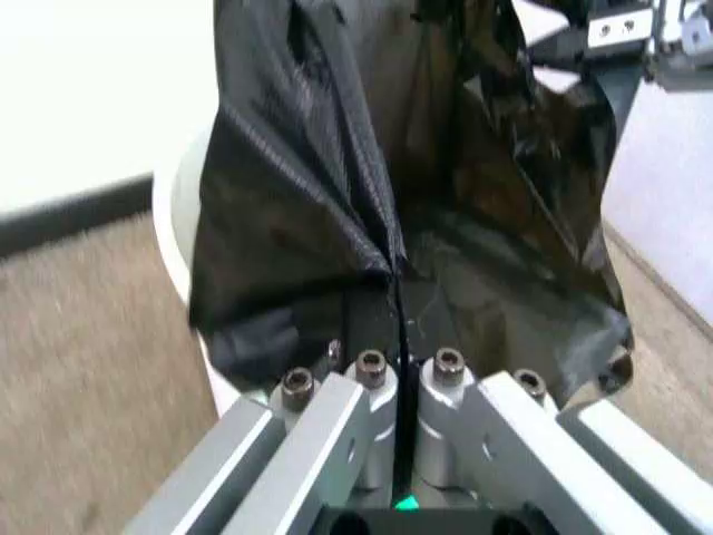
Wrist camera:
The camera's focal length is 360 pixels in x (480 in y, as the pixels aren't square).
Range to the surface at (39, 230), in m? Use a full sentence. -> The distance from the camera to the surface at (39, 230) is 0.490 m.
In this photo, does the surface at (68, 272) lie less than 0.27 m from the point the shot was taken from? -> No.
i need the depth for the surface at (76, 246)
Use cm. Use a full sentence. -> Looking through the camera, the surface at (76, 246) is about 51.6 cm away.
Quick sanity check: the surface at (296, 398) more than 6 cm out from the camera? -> Yes.
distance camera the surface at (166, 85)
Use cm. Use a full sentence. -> The distance between the lens and the surface at (166, 85) is 49.1 cm.
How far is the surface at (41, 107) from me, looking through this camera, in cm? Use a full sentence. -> The surface at (41, 107) sits 41.9 cm from the camera.
